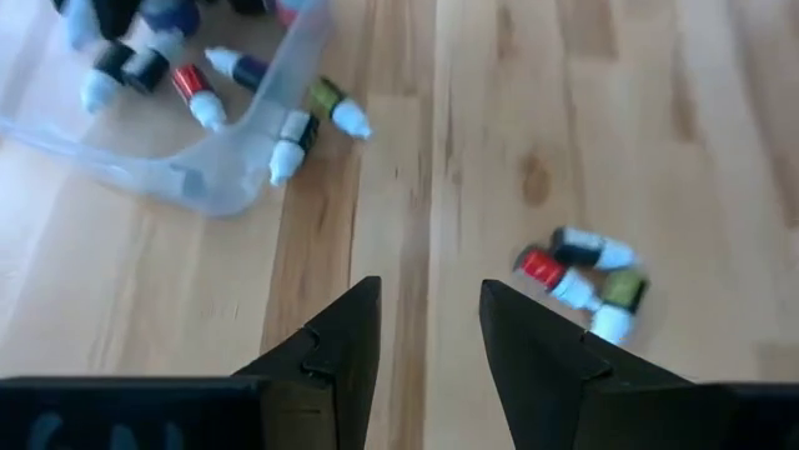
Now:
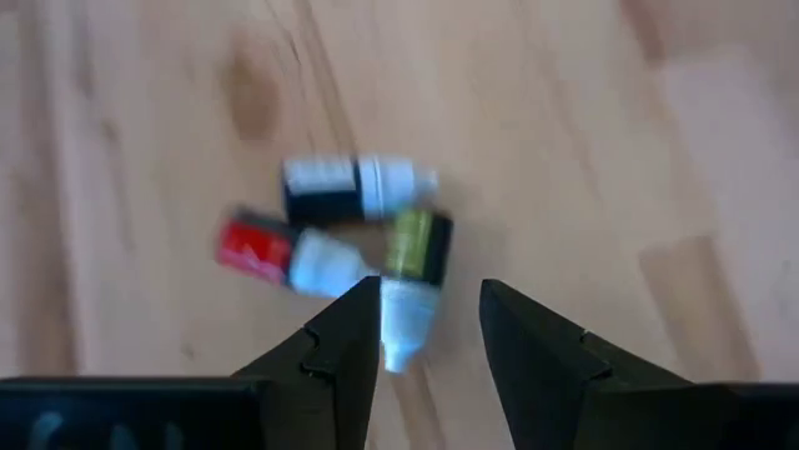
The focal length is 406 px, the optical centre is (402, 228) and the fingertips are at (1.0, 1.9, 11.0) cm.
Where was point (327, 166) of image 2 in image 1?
[588, 235]
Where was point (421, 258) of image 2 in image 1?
[626, 298]
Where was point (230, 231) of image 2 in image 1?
[527, 257]
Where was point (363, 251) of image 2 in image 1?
[596, 287]
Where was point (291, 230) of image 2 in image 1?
[561, 265]
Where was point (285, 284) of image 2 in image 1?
[547, 293]
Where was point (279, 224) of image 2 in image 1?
[551, 259]
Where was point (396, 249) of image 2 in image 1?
[611, 289]
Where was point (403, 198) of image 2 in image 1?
[622, 263]
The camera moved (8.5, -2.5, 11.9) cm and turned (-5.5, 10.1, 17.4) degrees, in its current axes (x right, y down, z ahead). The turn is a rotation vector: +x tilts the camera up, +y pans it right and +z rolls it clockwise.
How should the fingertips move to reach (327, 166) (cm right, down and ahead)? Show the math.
Same point in image 1: (588, 235)
Lens distortion: small
Corrected for the turn = (588, 235) rotated by (5.5, -10.1, -17.4) degrees = (498, 154)
Parallax in x = 498 - 327 = 171 px
Pixels from centre = 498 - 402 = 96 px
Depth = (focal length * move right - pixels from centre * move ahead) / parallax = (406 * 8.5 - 96 * 11.9) / 171 = (3451 - 1142.4) / 171 = 2308.6 / 171 = 13.5 cm
Right of the camera = (x - centre x) * depth / focal length = (327 - 402) * 13.5 / 406 = -2.5 cm
Down from the camera = (y - centre y) * depth / focal length = (166 - 228) * 13.5 / 406 = -2.1 cm
From the fingertips = (right, down, depth) - fingertips = (-2.5, -2.1, 13.5) - (1.0, 1.9, 11.0) = (-3.5, -4.0, 2.5) cm
Is that point where the fingertips would close? no
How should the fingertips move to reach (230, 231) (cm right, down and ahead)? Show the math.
Same point in image 1: (527, 257)
Lens distortion: small
Corrected for the turn = (527, 257) rotated by (5.5, -10.1, -17.4) degrees = (450, 191)
Parallax in x = 450 - 230 = 220 px
Pixels from centre = 450 - 402 = 48 px
Depth = (focal length * move right - pixels from centre * move ahead) / parallax = (406 * 8.5 - 48 * 11.9) / 220 = (3451 - 571.2) / 220 = 2879.8 / 220 = 13.1 cm
Right of the camera = (x - centre x) * depth / focal length = (230 - 402) * 13.1 / 406 = -5.5 cm
Down from the camera = (y - centre y) * depth / focal length = (231 - 228) * 13.1 / 406 = 0.1 cm
From the fingertips = (right, down, depth) - fingertips = (-5.5, 0.1, 13.1) - (1.0, 1.9, 11.0) = (-6.5, -1.8, 2.1) cm
Is that point where the fingertips would close? no
